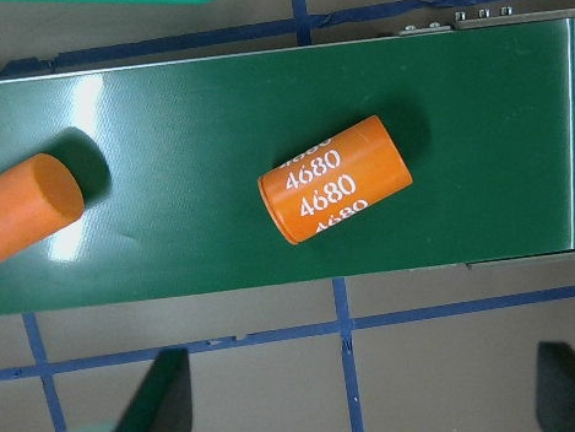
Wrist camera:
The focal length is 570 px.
1 inch of clearance, enough for the orange cylinders?
no
Tell me how long one of the orange cylinders is, end to end.
3.3 inches
Camera distance of the orange cylinders?
12.9 inches
